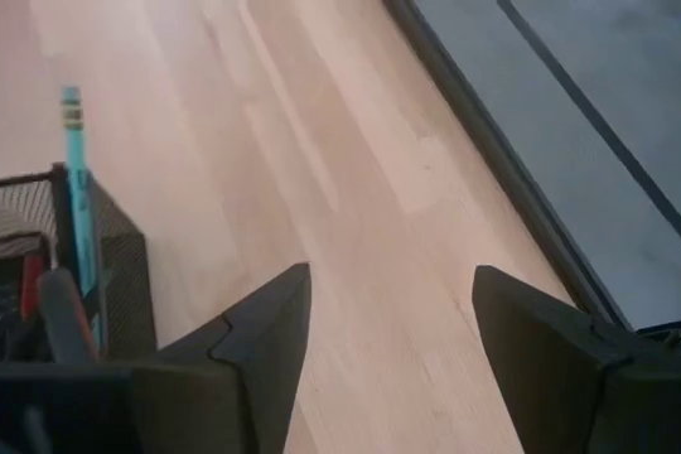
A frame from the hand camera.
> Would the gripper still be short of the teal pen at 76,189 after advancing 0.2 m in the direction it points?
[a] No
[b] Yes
[a] No
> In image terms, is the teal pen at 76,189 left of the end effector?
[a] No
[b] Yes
[b] Yes
